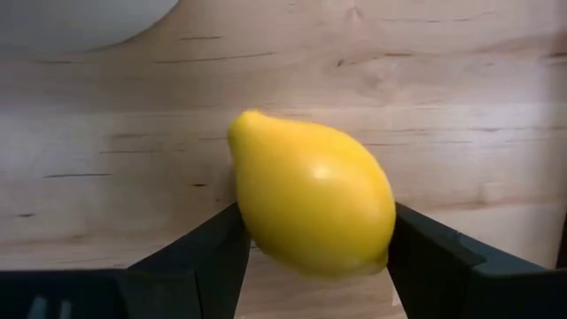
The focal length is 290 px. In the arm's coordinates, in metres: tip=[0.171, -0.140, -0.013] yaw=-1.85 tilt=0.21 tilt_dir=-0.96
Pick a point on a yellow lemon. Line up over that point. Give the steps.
Yellow lemon: at (310, 195)
Going straight down, the gripper lands at: (317, 209)
Error right in the picture ~ -0.009 m
Error up in the picture ~ 0.017 m
Picture right, in the arm's axes = (cos(yaw), sin(yaw)) = (cos(-1.85), sin(-1.85)) = (-0.276, -0.961)
Picture up, in the arm's axes = (-sin(yaw), cos(yaw)) = (0.961, -0.276)
Move = error right * picture right + error up * picture up = -0.009 * (-0.276, -0.961) + 0.017 * (0.961, -0.276) = (0.019, 0.004) m
Target = tip + move = (0.171, -0.140) + (0.019, 0.004) = (0.190, -0.136) m
Length of the move = sqrt(0.019**2 + 0.004**2) = 0.019 m
Lined up before the move (within 0.02 m)? 0.019 < 0.02, so yes
